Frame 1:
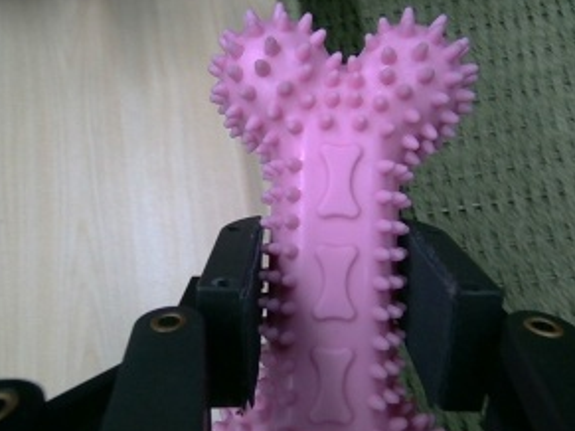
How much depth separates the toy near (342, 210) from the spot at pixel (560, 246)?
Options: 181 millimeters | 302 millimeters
181 millimeters
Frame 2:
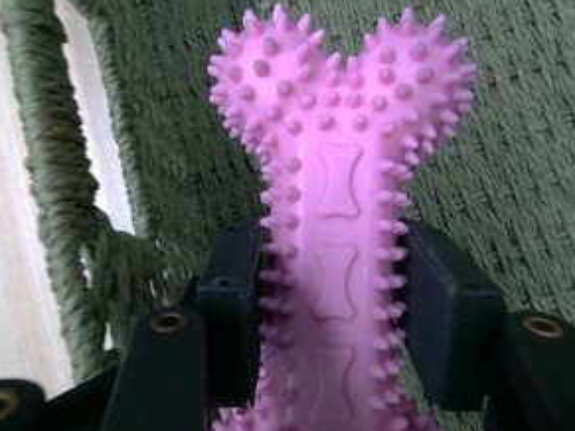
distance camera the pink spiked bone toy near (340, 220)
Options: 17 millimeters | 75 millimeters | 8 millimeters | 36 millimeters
75 millimeters
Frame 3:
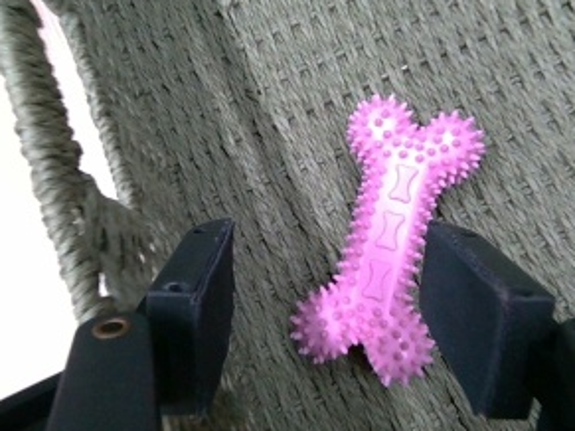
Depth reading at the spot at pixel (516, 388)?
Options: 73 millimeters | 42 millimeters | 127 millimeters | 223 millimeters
73 millimeters
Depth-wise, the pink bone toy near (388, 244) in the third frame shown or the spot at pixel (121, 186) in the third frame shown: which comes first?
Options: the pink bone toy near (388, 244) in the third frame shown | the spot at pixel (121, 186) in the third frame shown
the spot at pixel (121, 186) in the third frame shown
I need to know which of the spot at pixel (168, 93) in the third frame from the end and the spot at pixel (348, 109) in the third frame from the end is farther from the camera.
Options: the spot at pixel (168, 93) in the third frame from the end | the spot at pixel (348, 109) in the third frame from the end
the spot at pixel (168, 93) in the third frame from the end
